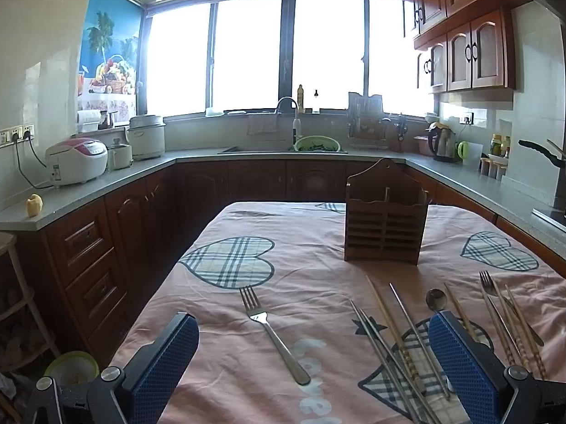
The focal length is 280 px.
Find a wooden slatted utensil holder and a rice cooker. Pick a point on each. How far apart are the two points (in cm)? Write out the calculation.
Wooden slatted utensil holder: at (385, 220), depth ≈ 48.1 cm
Rice cooker: at (76, 160), depth ≈ 88.8 cm
Difference in the image plane ≈ 121.4 cm
Depth difference = 88.8 − 48.1 = 40.7 cm
Total distance = √(difference in the image plane² + depth difference²) = √(121.4² + 40.7²) = 128.0 cm
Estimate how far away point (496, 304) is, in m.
0.370
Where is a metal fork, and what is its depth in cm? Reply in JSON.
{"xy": [274, 334], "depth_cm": 32.8}
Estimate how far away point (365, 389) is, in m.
0.254
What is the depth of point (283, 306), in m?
0.379
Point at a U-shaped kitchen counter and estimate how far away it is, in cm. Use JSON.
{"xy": [95, 190], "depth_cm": 85.1}
